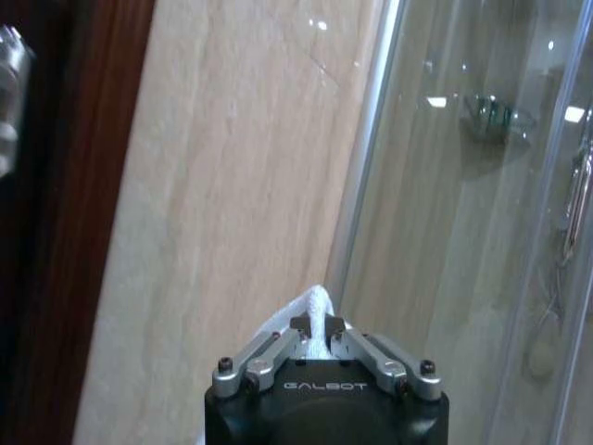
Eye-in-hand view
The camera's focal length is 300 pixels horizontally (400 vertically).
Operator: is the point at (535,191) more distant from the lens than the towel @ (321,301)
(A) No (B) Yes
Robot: B
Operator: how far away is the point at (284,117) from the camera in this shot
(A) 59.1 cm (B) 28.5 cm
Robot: A
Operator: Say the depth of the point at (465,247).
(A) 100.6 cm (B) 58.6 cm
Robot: B
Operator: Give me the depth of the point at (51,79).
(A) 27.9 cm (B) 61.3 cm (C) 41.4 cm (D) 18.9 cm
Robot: C
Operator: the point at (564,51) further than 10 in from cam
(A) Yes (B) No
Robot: A
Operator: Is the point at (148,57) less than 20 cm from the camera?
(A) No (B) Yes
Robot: A
